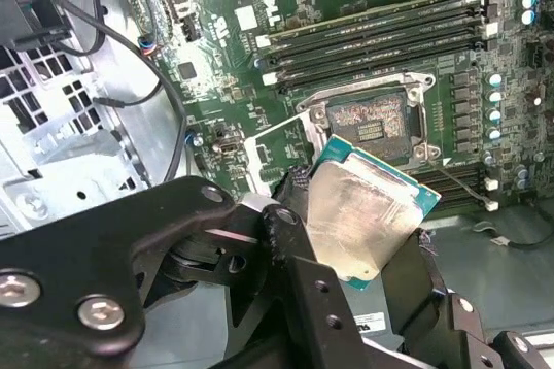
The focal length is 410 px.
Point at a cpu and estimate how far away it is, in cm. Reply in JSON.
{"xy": [359, 219], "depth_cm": 14.6}
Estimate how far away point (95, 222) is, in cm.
7.6
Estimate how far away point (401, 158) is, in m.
0.324
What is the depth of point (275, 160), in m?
0.330
